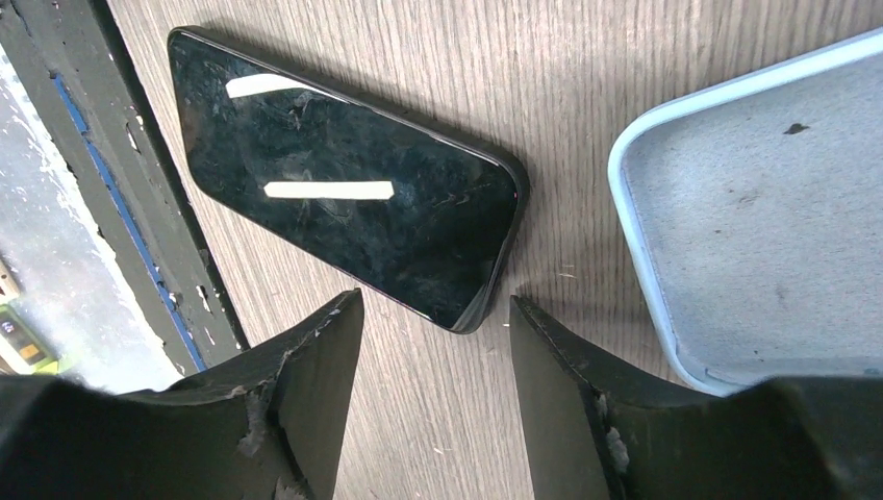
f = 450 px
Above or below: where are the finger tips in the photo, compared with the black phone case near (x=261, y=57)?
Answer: below
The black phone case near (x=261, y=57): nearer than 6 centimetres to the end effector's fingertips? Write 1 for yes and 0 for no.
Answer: 0
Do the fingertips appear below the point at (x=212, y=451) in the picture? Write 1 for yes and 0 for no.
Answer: 0
